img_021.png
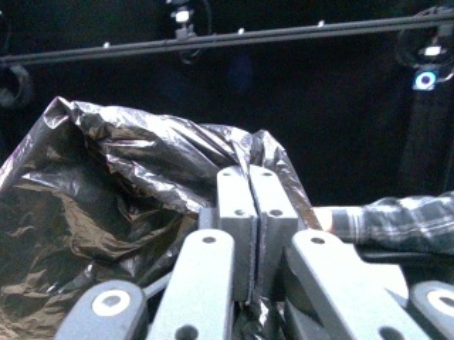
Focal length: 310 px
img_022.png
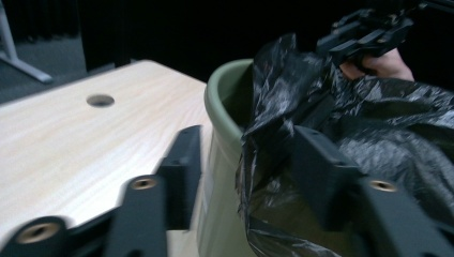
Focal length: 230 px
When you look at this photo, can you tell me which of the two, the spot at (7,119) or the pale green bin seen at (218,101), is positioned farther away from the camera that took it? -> the spot at (7,119)
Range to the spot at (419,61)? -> 1.07 metres
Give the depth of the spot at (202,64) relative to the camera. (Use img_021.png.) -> 1.29 metres
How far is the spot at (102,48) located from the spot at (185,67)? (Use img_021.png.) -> 0.34 metres
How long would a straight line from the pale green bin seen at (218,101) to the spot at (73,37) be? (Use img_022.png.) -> 2.73 metres
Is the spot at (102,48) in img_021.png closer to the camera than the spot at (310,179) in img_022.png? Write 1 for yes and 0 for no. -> 0
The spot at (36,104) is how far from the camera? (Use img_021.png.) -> 1.44 metres
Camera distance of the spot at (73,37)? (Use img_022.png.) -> 2.27 metres
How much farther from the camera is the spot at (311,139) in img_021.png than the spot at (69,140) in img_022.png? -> 1.04 metres
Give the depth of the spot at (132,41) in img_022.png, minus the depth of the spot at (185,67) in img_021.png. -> 0.33 metres
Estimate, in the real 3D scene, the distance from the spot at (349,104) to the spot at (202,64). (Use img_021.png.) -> 0.65 metres
